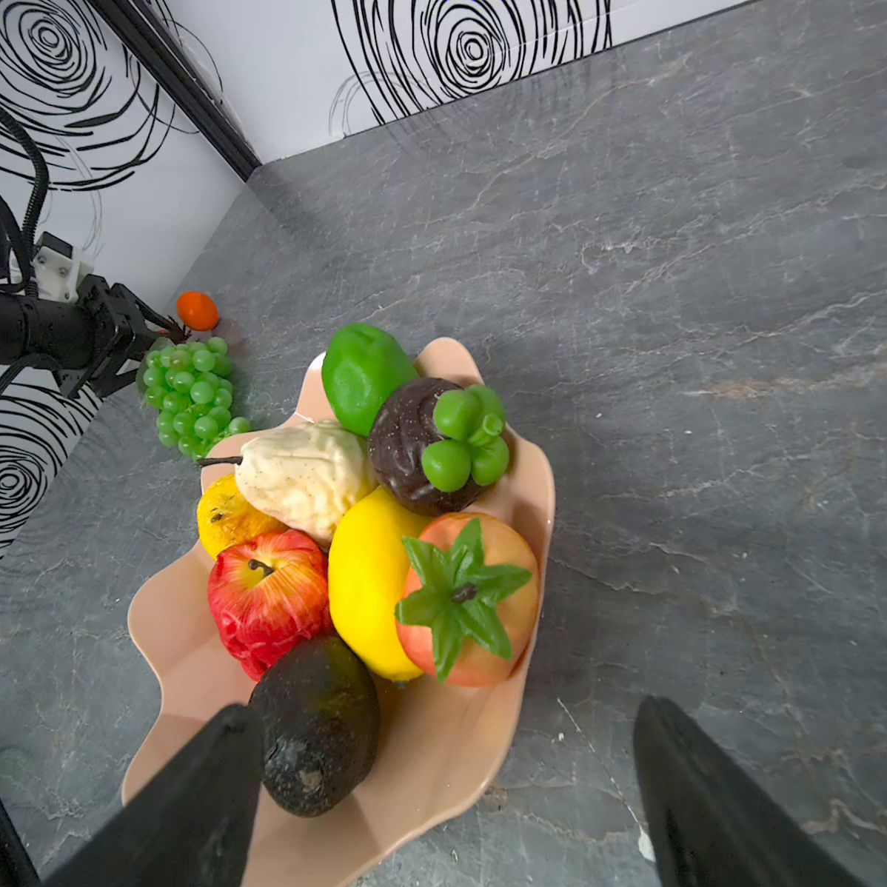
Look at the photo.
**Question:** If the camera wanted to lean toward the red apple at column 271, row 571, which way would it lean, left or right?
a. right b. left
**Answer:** b

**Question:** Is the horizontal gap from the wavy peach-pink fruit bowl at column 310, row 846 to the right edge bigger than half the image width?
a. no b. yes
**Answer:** b

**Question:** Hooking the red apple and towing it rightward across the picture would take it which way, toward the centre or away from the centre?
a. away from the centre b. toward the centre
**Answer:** b

